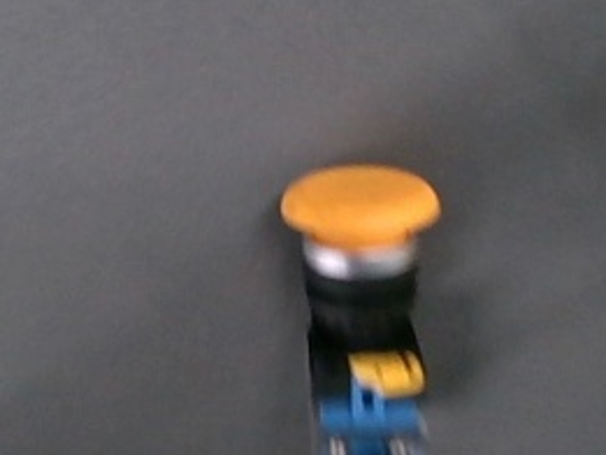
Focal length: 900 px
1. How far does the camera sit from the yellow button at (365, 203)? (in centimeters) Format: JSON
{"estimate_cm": 22.0}
